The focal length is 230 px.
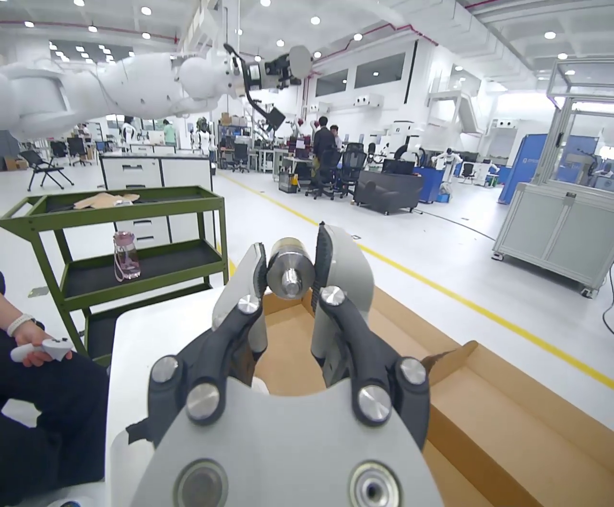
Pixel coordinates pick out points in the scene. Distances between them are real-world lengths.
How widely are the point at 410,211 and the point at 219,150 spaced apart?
15.156 feet

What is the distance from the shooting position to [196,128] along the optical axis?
16.838 feet

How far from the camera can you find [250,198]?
153.71 inches

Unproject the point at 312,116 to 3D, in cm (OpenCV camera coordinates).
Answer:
(35.0, -355.4, 630.1)

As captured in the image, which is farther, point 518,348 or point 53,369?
point 518,348

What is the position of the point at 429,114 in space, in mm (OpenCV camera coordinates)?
(2668, -2667, 4500)

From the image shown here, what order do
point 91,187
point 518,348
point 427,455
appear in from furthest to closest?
point 91,187, point 518,348, point 427,455

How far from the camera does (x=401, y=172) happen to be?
3.509 meters

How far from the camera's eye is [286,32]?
4910 millimetres

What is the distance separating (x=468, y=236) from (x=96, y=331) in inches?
142.04

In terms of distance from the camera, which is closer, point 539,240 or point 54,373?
point 54,373

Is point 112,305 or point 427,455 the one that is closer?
point 427,455

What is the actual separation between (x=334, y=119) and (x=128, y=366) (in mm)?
6961

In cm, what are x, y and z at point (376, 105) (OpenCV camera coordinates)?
(185.0, -333.8, 535.6)

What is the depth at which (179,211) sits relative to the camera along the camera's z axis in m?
0.891

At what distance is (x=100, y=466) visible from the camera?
0.474m

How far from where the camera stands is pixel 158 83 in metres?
0.428

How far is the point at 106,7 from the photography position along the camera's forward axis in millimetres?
3989

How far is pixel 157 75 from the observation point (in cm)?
42.3

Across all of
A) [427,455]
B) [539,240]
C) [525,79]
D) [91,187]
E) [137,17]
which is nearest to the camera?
[427,455]

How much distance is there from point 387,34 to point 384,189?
375.8cm

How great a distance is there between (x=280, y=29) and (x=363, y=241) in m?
5.367

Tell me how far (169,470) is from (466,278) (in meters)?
2.369
